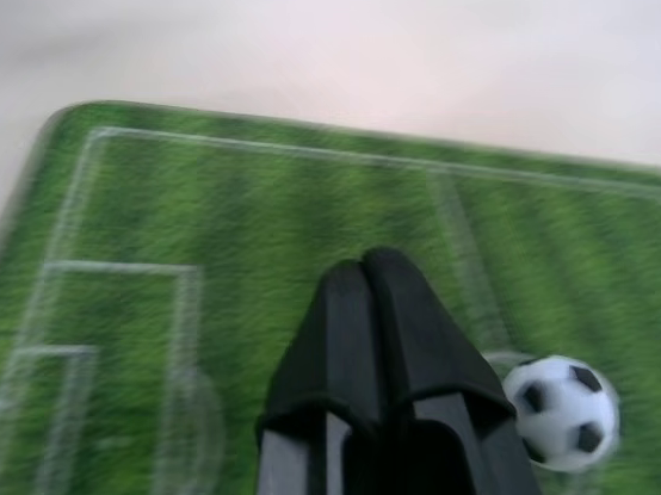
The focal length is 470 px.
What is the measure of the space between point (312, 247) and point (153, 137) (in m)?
0.06

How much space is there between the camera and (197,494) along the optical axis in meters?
0.09

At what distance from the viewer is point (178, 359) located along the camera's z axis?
3.97 inches

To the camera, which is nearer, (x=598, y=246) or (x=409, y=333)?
(x=409, y=333)

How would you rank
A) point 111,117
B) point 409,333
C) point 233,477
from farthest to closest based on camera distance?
1. point 111,117
2. point 233,477
3. point 409,333

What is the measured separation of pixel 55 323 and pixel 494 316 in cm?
10.5

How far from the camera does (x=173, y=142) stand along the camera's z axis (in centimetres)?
14.0

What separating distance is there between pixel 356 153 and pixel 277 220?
0.04 m

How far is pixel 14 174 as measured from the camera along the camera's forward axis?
12.3 centimetres

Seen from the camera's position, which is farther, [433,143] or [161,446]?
[433,143]

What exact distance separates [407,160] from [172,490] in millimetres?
116

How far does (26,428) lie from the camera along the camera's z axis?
0.09 metres

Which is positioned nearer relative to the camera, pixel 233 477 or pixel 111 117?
pixel 233 477

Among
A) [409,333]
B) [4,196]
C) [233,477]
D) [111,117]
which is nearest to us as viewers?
[409,333]

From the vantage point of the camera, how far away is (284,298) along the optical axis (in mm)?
115

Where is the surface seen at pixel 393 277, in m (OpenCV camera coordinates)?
(0.011, 0.005, 0.081)

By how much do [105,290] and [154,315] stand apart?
0.01m

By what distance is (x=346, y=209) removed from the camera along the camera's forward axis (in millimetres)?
137

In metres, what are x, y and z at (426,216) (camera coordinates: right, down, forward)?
(0.029, -0.009, 0.143)

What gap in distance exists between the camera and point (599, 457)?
0.10 metres

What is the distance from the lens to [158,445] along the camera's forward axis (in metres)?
0.09

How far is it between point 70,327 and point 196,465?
4.0 centimetres

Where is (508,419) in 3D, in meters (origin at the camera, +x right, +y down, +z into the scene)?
(0.024, 0.023, 0.062)
